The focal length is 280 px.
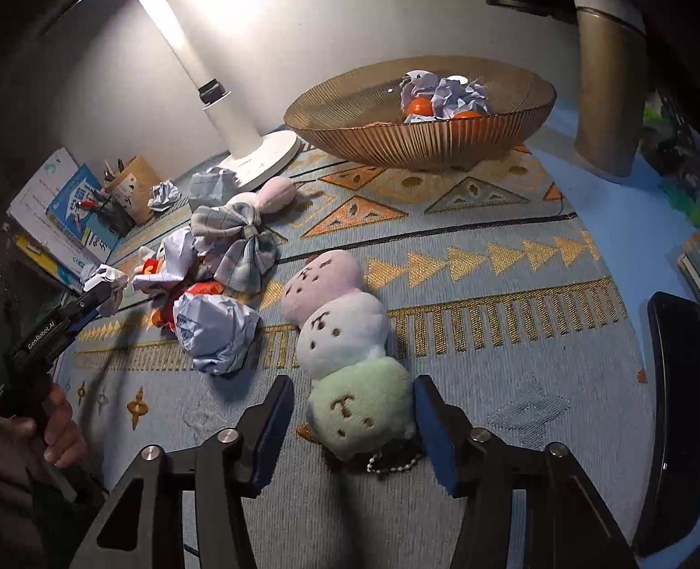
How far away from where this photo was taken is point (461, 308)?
0.147 metres

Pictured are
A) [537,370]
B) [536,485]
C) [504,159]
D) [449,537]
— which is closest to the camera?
[536,485]

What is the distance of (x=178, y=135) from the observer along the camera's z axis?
0.382m

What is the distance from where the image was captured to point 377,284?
6.87 inches

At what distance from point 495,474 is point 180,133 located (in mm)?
578

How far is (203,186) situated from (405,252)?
227 millimetres

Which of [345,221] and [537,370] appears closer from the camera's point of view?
[537,370]

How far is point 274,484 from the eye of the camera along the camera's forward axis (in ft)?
0.391

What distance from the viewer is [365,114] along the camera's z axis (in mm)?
311

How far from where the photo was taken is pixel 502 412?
0.108 metres

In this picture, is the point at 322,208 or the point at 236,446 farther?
the point at 322,208

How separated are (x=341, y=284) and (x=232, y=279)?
8.8 cm

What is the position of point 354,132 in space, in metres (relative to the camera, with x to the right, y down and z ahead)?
(0.002, -0.099, 0.160)

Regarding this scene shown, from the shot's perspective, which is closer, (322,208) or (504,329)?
(504,329)

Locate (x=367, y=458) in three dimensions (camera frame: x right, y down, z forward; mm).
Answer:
(8, 85, 116)

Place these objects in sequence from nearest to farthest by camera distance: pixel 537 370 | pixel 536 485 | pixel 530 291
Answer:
1. pixel 536 485
2. pixel 537 370
3. pixel 530 291

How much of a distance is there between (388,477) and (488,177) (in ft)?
0.760

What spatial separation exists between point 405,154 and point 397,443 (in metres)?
0.174

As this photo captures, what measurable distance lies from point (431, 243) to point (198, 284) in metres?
0.182

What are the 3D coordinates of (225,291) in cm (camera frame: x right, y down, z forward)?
(-10.4, 0.5, 21.5)

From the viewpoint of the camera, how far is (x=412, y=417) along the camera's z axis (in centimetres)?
10.4

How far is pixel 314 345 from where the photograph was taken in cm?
12.4

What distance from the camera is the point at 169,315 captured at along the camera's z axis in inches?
7.87
